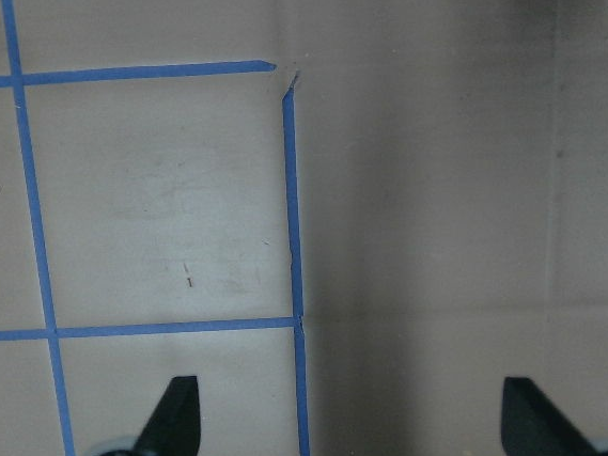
(1) is pixel <499, 163> closer than 200 millimeters to the camera
Solution: Nope.
(2) is pixel <282, 5> closer than 700 millimeters to the camera
Solution: Yep.
(3) is pixel <421, 33> closer than 300 millimeters to the camera
Solution: Nope.
